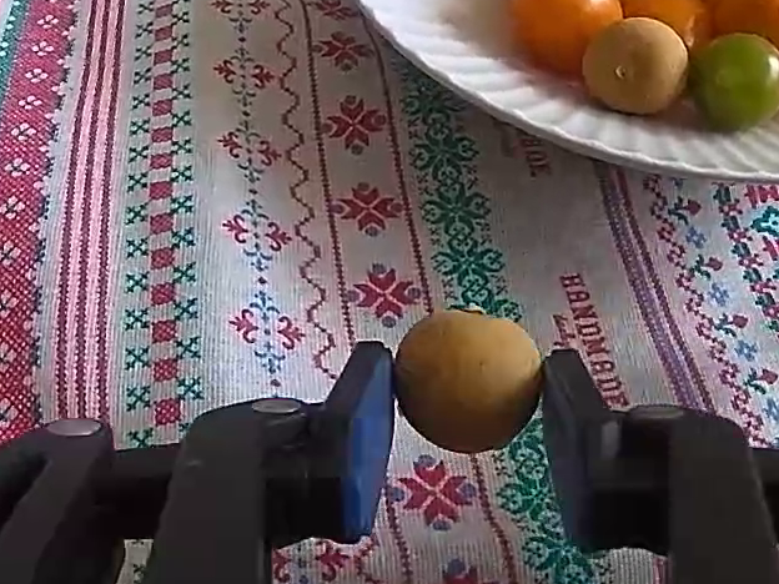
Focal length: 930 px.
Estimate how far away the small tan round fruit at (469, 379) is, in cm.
15.1
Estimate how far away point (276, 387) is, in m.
0.203
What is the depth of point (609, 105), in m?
0.252
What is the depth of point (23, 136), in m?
0.245
